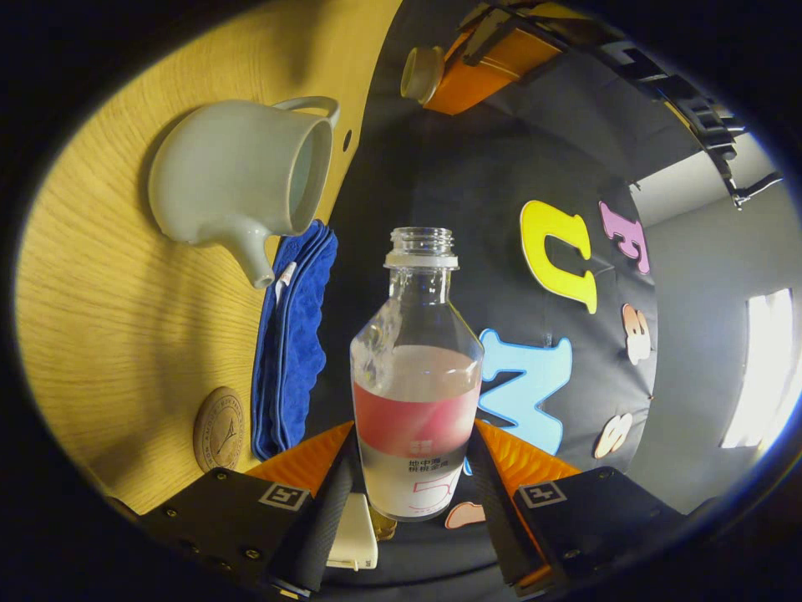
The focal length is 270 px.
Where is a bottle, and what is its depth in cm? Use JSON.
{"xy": [414, 348], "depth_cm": 9.1}
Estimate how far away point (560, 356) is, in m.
0.60
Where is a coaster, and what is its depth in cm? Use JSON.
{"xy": [218, 423], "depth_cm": 13.1}
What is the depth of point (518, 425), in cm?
52.6
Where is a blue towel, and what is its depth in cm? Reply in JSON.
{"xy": [288, 360], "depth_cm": 24.4}
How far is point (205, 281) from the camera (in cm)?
13.2
